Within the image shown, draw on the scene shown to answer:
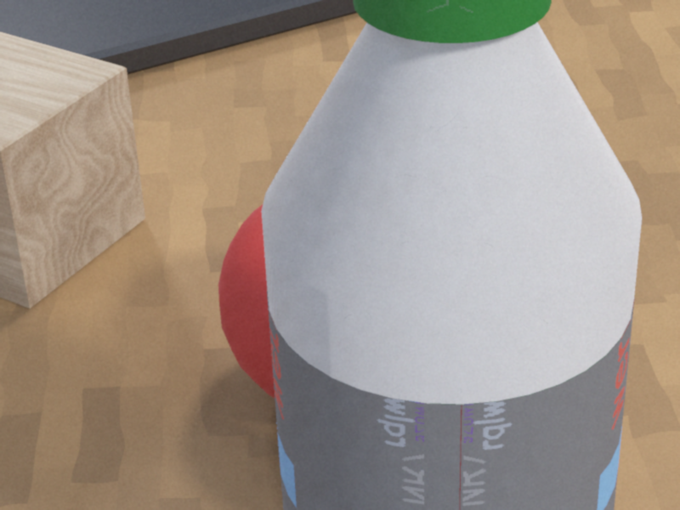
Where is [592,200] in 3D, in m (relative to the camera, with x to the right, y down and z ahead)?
(0.039, -0.008, 0.231)

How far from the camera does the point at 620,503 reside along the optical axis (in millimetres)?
353

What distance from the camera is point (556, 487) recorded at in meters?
0.249

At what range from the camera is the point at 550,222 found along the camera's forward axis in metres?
0.225

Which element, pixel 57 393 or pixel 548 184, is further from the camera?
pixel 57 393

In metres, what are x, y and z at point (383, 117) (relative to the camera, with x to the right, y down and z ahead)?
(0.007, -0.020, 0.224)

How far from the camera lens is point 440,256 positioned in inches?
8.77

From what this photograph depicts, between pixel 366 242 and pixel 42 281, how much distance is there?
0.712 ft

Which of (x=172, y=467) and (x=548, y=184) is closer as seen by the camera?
(x=548, y=184)

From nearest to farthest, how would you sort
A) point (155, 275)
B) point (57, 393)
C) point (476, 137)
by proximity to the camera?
point (476, 137) → point (57, 393) → point (155, 275)

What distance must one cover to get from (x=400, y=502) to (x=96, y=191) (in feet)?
0.696

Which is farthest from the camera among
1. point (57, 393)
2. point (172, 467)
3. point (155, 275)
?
point (155, 275)

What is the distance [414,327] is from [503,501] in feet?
0.128

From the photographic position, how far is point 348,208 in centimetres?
22.8

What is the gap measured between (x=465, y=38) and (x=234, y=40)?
0.344 m

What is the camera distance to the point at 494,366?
0.229 metres

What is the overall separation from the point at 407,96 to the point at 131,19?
34.3 centimetres

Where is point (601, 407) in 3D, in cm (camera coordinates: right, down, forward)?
(4.3, 2.5, 24.8)

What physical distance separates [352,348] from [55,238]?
0.209m

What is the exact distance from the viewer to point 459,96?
0.723ft

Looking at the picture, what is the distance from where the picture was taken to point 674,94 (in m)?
0.513

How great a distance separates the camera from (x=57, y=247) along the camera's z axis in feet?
1.397

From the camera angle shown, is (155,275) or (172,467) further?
(155,275)
